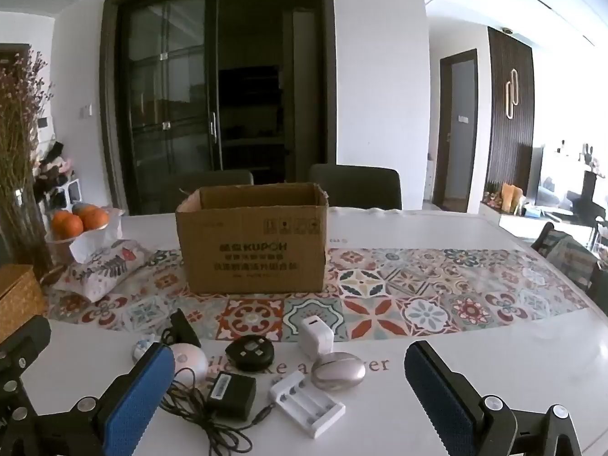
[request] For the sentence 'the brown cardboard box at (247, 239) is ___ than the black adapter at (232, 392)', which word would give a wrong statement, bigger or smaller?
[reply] smaller
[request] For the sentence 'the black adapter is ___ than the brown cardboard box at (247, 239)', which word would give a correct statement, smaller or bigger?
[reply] smaller
